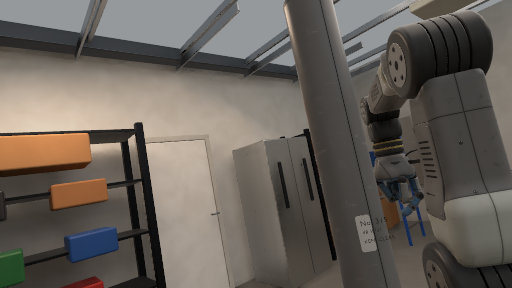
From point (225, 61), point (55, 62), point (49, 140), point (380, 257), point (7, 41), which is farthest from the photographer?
point (225, 61)

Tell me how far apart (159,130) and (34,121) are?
50.16 inches

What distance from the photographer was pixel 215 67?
13.906 feet

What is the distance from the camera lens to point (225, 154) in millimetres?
4233

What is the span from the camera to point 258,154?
12.177ft

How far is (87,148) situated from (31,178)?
0.88m

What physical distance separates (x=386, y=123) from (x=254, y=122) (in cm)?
416.6

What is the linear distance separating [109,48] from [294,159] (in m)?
2.64

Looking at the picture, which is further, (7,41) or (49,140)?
(7,41)

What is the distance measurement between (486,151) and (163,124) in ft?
12.22

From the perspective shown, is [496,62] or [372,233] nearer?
[372,233]

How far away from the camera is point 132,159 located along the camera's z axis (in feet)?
11.10

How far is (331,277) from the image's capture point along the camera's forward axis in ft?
11.74

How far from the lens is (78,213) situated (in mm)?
2935

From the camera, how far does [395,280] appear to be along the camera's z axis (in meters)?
0.26

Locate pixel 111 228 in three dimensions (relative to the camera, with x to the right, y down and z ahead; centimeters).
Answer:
(-122.7, 71.8, 241.4)

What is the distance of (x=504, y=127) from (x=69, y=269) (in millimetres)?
6139

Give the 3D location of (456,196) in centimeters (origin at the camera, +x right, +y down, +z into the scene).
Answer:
(21.4, 5.6, 30.3)

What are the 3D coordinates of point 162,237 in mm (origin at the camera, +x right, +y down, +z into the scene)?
(-1077, 1077, 3275)

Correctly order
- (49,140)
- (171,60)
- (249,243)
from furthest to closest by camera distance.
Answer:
(249,243) > (171,60) > (49,140)

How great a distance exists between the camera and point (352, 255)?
0.26 m

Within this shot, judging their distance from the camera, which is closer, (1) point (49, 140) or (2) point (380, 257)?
(2) point (380, 257)

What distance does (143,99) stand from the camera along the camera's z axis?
362.3 centimetres
